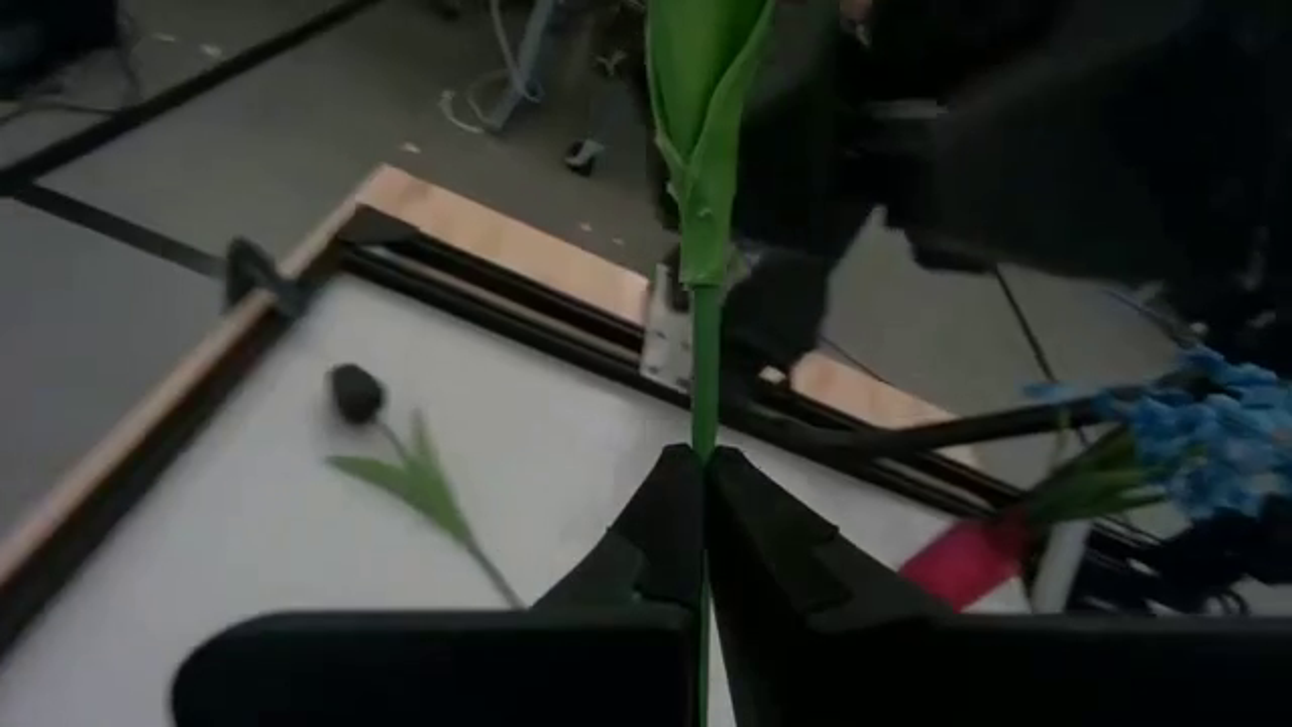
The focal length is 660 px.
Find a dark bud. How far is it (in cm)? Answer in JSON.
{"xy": [356, 390], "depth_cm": 46.1}
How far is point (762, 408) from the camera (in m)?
0.668
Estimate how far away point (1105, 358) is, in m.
3.622
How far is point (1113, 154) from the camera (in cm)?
10.9
